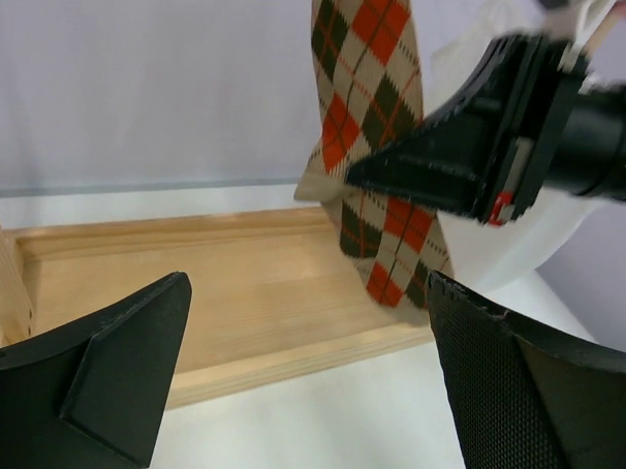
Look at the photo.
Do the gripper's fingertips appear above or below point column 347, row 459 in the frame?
Above.
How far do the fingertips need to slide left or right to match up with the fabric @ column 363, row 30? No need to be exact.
Right 3 centimetres.
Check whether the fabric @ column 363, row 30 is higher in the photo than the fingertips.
Yes.
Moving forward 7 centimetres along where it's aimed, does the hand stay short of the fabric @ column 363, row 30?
Yes.
